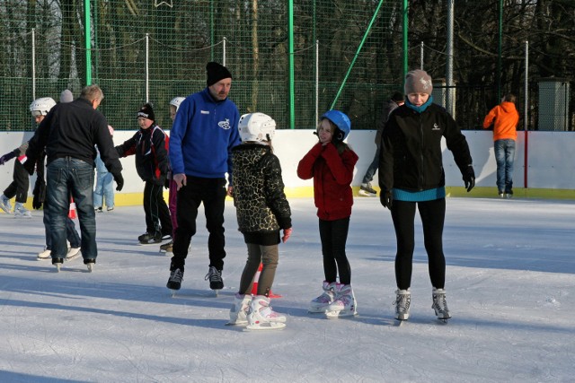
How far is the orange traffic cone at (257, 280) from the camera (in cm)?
957.5
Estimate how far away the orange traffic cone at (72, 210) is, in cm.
1349.0
